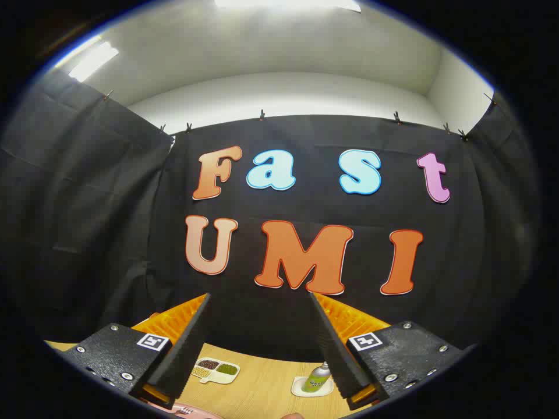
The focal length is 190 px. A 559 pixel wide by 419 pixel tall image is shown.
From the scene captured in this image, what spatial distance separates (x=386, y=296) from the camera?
1.925 ft

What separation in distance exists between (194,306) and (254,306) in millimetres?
699

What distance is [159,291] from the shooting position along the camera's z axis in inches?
31.30

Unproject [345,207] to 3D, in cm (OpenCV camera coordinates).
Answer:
(25.9, -1.1, 72.3)

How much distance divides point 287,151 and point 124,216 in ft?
3.04

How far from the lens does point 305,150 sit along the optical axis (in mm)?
837

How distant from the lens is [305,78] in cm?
125.2

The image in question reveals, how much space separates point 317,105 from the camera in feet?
3.63

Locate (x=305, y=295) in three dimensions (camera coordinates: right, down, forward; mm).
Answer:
(109, 377, 664)

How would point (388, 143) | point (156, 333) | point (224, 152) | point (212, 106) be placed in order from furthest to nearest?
point (212, 106)
point (224, 152)
point (388, 143)
point (156, 333)

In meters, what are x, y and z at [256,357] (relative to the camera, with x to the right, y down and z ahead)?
(-0.079, 0.722, 0.572)

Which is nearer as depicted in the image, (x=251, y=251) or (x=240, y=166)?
(x=251, y=251)

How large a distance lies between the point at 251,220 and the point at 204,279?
1.268 feet

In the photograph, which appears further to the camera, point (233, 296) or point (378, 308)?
point (233, 296)

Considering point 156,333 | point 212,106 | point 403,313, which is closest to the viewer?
point 156,333

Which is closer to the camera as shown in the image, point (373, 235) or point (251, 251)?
point (373, 235)

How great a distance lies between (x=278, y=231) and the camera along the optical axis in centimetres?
75.7

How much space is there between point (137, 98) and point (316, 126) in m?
2.90

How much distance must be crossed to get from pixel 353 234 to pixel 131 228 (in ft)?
3.51

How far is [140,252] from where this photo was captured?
0.80 metres

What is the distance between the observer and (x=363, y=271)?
2.100 feet

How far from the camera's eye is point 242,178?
2.872 ft

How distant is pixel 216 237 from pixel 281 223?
309mm
